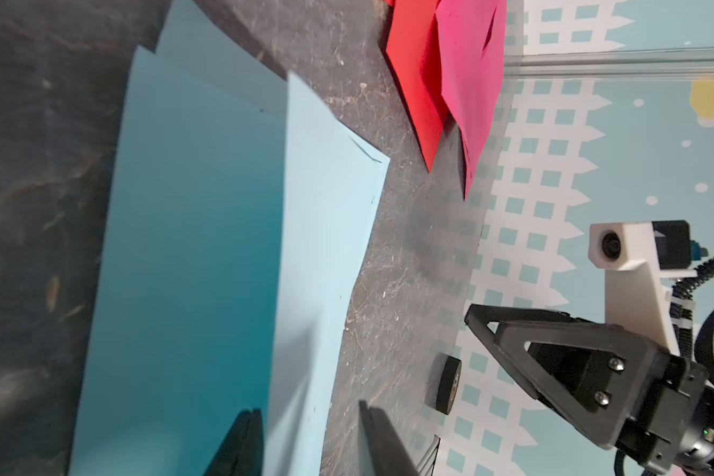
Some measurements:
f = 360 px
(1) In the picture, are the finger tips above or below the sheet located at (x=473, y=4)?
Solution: In the picture, the finger tips are below the sheet located at (x=473, y=4).
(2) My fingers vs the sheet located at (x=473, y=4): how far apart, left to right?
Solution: Roughly 14.1 cm right.
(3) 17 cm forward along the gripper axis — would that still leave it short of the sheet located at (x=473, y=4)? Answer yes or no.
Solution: Yes
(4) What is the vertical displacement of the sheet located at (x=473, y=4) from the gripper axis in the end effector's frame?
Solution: Shift 11.2 cm up to line up.
